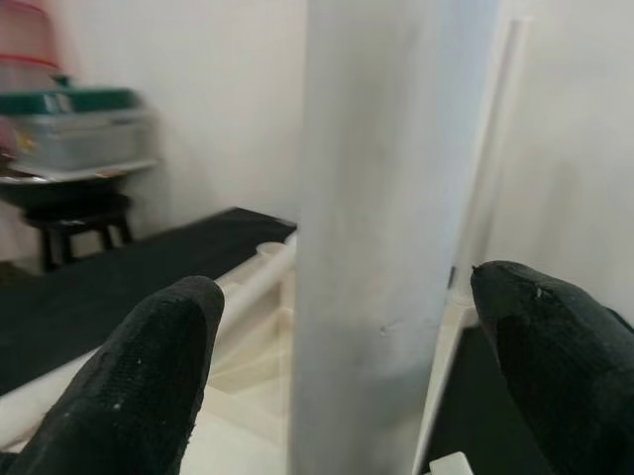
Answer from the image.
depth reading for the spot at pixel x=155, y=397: 0.064 meters.
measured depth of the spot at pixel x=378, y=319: 0.089 meters.
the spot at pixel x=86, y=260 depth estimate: 0.795 meters.
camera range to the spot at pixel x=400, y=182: 0.073 meters.
